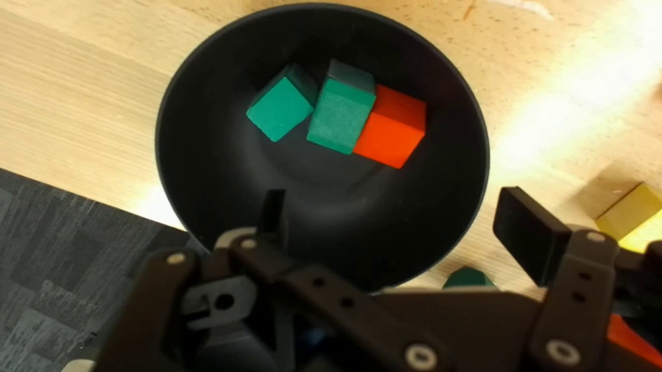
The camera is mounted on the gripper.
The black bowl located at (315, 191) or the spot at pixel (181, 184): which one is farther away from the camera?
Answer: The black bowl located at (315, 191)
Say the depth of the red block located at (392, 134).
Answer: Approximately 20.6 centimeters
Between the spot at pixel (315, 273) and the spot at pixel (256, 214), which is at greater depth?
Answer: The spot at pixel (256, 214)
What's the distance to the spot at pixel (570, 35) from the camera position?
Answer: Approximately 21.6 centimeters
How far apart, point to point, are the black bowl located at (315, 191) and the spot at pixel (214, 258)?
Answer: Approximately 15.7 centimeters
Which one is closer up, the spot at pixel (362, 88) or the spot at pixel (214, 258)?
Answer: The spot at pixel (214, 258)
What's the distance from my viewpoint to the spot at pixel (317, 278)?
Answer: Approximately 9.0 centimeters
